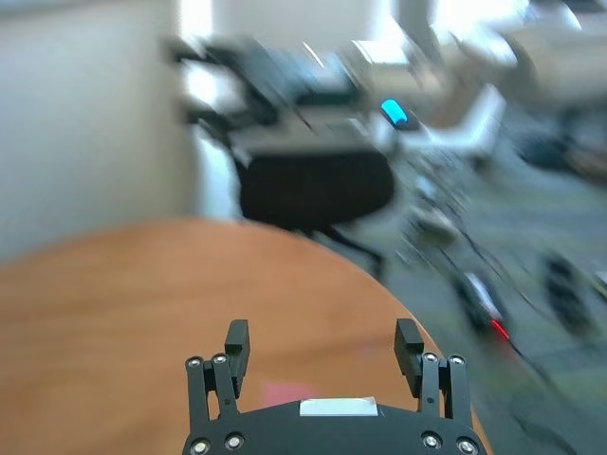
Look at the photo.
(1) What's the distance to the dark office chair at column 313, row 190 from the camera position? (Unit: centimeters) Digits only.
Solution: 119
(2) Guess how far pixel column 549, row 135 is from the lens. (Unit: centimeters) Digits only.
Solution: 241
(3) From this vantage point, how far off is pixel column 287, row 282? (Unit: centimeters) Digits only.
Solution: 41
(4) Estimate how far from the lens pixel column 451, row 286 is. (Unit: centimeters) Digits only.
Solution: 142
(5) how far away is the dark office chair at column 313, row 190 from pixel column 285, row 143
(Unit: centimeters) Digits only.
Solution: 29
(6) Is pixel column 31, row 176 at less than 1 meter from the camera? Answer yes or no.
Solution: yes
